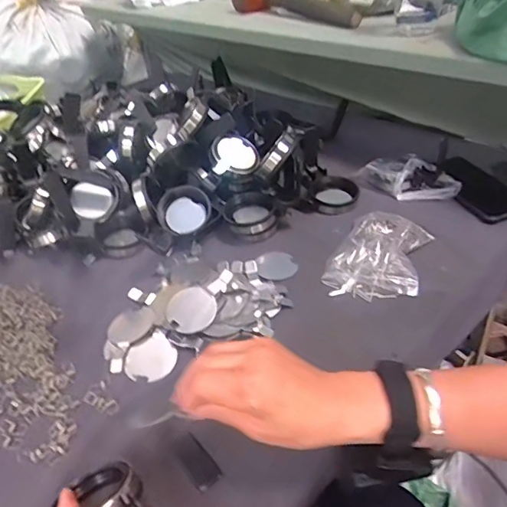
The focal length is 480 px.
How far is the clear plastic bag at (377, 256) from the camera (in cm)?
59.3
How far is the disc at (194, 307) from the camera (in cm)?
53.4
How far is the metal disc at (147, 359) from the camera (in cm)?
51.9
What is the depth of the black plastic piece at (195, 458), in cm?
42.0
